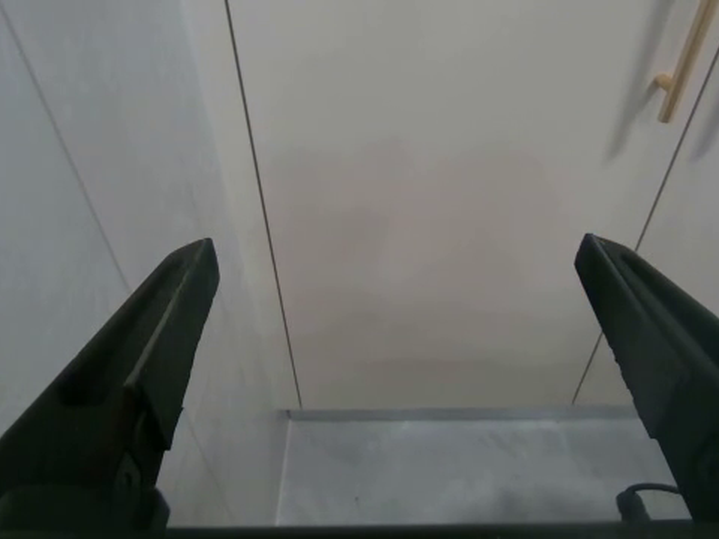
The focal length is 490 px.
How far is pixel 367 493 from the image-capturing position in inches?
27.53

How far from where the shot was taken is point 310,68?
374mm

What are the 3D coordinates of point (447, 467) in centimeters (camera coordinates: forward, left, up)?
(72.1, -13.0, -29.6)

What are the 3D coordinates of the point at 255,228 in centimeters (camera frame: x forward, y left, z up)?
(46.9, 9.9, 3.9)

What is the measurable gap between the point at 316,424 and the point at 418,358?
9.46 inches

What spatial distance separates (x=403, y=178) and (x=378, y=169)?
0.025m

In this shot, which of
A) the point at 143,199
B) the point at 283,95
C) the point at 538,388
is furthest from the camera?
the point at 538,388

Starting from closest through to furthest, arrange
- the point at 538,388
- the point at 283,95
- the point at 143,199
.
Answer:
the point at 143,199, the point at 283,95, the point at 538,388

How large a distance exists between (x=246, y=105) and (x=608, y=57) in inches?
11.26

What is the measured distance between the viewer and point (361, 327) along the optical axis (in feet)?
1.856

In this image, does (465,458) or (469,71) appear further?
(465,458)

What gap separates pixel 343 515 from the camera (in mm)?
687

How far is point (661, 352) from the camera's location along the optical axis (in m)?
0.091

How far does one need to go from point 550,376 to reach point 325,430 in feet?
1.114

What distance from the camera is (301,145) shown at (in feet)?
1.365

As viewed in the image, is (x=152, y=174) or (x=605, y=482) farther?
(x=605, y=482)

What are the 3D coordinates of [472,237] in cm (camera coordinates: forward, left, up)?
(48.6, -11.2, 3.2)

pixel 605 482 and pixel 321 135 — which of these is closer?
pixel 321 135

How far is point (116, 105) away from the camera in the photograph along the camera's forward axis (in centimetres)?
24.8

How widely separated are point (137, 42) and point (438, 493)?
2.179 ft

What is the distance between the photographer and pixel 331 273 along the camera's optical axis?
510 millimetres

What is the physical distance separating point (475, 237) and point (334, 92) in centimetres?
19.9

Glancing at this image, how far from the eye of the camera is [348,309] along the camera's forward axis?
1.792 ft
